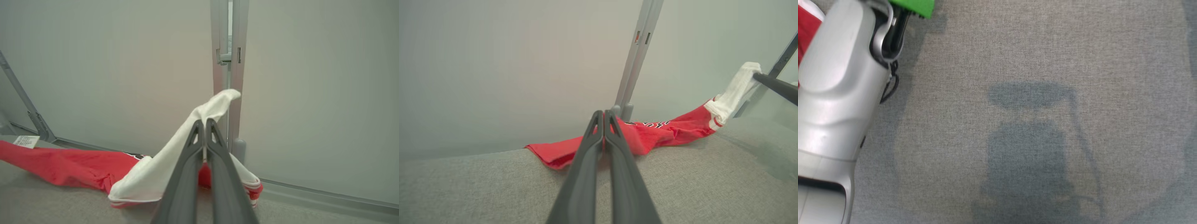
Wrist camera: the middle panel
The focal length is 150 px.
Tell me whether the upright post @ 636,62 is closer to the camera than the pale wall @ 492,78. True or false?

False.

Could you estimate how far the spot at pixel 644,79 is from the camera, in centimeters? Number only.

55.3

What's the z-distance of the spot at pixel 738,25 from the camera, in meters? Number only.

0.576

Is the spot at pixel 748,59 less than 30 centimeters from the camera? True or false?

False.

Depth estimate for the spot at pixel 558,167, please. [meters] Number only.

0.188

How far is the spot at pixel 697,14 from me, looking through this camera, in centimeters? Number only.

48.7

